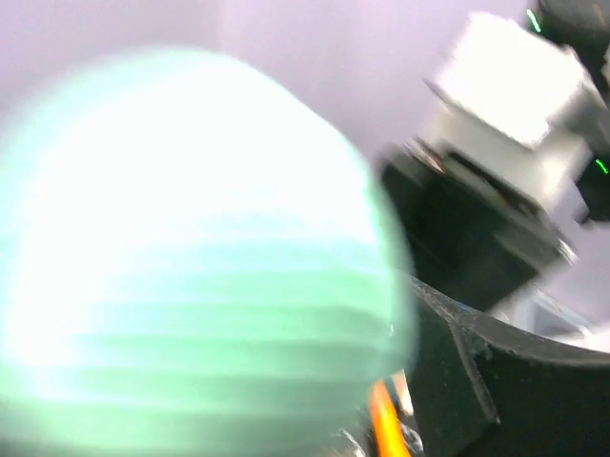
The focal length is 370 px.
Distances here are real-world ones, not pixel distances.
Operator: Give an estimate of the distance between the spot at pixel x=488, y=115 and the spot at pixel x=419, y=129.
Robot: That's roughly 58.8 centimetres.
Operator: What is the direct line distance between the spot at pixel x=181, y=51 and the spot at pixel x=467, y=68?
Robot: Best guess: 71.9 centimetres.
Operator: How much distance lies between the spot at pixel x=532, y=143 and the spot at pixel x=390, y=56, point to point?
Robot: Roughly 57.5 centimetres.
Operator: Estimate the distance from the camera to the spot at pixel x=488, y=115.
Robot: Maybe 12.3 centimetres.
